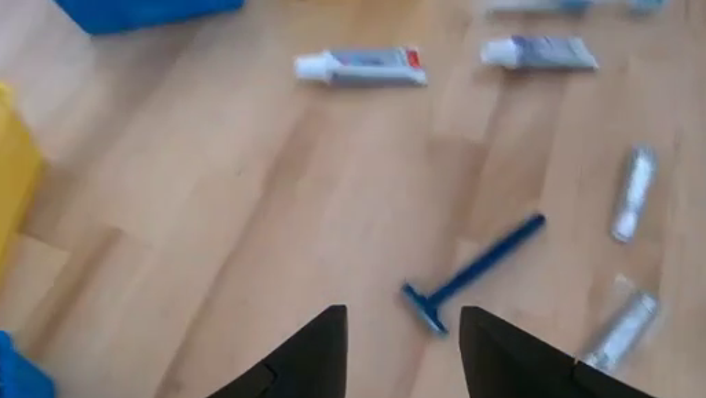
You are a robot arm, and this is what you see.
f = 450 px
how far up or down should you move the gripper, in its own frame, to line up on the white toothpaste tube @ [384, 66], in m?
0.07 metres up
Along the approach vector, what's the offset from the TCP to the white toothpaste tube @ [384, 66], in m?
about 0.27 metres
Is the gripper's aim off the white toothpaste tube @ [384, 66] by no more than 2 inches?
no
